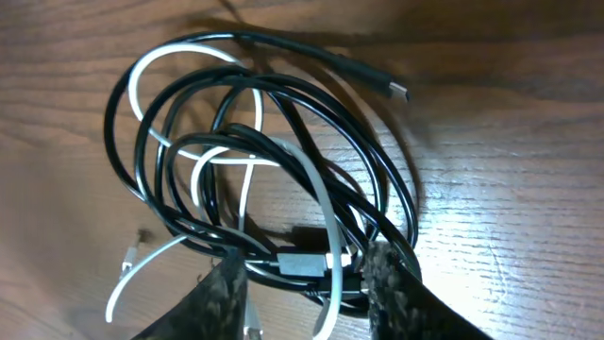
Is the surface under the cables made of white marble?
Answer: No, it looks like brown wood.
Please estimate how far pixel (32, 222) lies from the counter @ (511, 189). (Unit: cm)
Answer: ~41.4 cm
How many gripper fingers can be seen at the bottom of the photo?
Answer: Two.
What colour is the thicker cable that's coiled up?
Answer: Black.
